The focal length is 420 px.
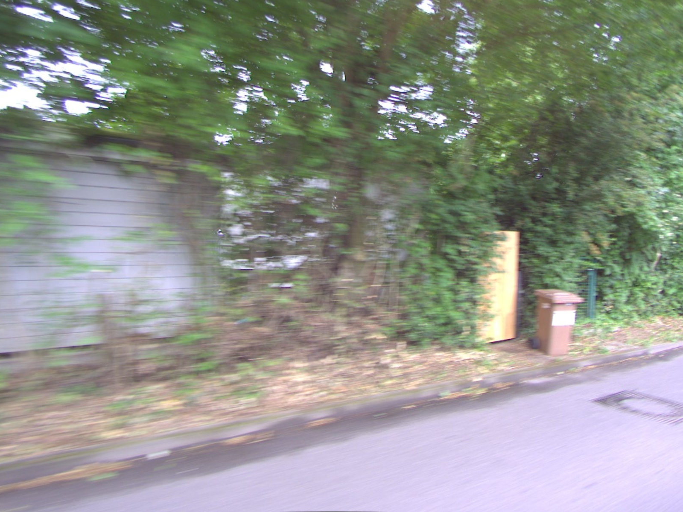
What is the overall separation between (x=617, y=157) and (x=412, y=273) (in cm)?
432

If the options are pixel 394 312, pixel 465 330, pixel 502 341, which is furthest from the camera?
pixel 502 341

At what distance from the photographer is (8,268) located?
13.1 ft

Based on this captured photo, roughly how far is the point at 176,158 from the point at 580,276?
774 cm

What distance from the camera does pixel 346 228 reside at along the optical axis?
18.4 feet

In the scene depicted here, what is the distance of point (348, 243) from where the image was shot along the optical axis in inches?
220

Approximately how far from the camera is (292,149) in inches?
195

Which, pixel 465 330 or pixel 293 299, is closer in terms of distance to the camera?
pixel 293 299

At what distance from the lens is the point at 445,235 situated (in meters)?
6.54

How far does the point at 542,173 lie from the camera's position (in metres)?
7.07

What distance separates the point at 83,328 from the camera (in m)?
4.34

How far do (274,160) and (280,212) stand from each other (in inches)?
22.2

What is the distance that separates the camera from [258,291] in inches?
176

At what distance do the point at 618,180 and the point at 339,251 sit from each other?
187 inches

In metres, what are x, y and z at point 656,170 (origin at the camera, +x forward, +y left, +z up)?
(7.69, -5.69, 1.48)

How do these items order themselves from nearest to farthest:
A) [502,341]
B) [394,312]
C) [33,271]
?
[33,271], [394,312], [502,341]

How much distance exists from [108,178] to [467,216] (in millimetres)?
4376

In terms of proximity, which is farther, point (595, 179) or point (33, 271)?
point (595, 179)

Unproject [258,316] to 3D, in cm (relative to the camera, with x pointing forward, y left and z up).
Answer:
(489, 97, -69)

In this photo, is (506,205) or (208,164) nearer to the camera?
(208,164)

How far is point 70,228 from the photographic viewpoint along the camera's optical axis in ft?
14.0

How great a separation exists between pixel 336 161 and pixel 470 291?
9.41 ft

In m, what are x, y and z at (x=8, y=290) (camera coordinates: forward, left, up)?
(3.99, 3.20, -0.32)
